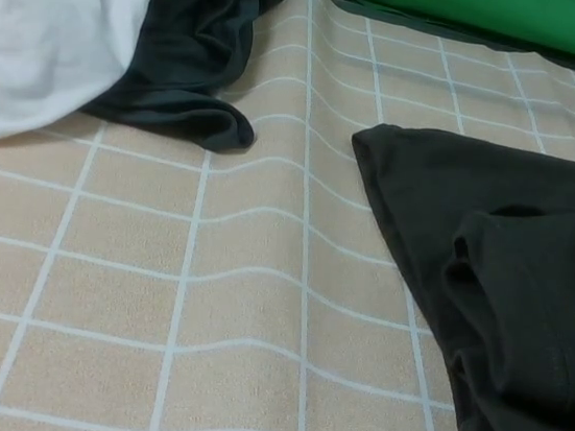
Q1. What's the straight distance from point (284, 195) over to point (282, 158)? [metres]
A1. Around 0.03 metres

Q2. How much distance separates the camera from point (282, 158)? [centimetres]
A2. Around 41 centimetres

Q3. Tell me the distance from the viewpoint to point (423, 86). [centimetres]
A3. Around 54 centimetres

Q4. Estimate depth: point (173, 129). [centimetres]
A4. Around 43 centimetres

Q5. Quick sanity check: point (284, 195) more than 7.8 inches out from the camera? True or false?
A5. True

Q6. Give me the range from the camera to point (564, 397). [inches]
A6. Around 12 inches

